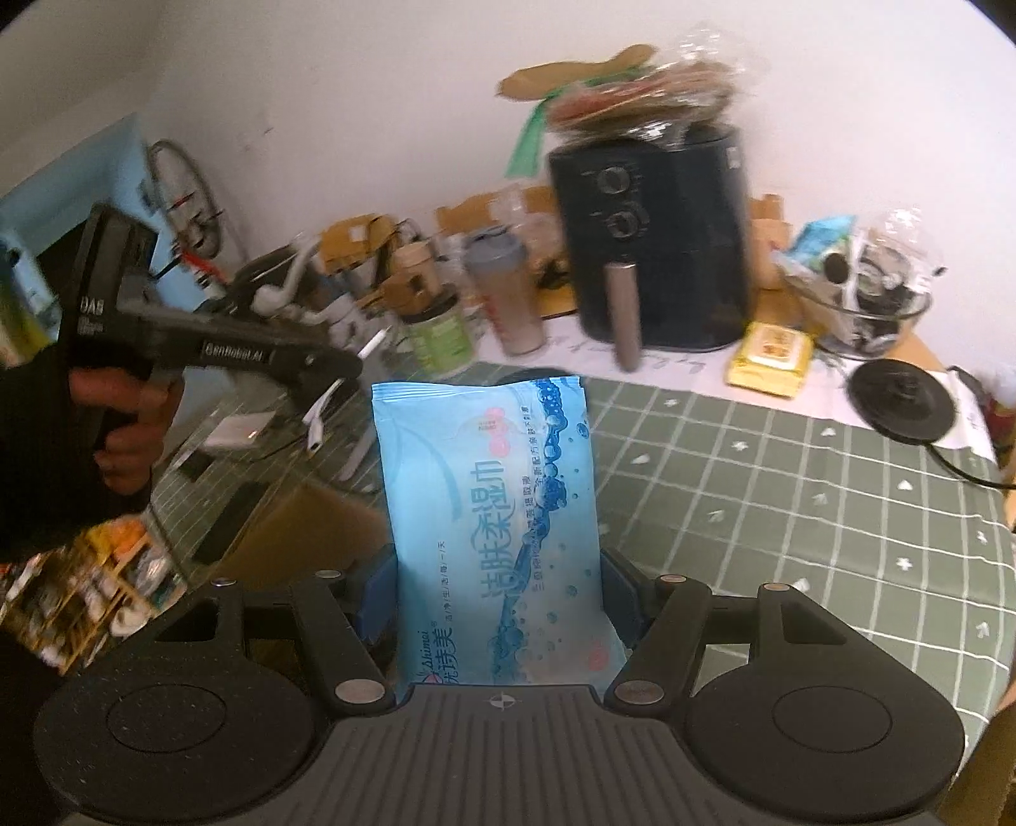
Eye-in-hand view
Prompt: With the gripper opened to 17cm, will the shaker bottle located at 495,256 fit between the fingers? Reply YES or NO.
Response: YES

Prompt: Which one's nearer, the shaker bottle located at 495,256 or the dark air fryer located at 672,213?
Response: dark air fryer

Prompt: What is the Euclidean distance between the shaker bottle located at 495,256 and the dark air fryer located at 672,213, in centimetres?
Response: 22.6

